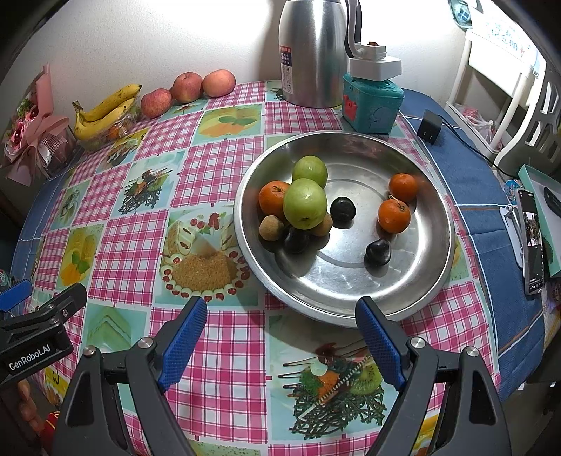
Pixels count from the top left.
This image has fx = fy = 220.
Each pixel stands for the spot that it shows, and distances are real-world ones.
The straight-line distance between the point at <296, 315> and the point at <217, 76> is 46.8 centimetres.
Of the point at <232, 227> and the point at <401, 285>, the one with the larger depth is the point at <232, 227>.
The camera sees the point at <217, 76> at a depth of 34.4 centimetres.
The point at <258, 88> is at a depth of 39.5 centimetres.
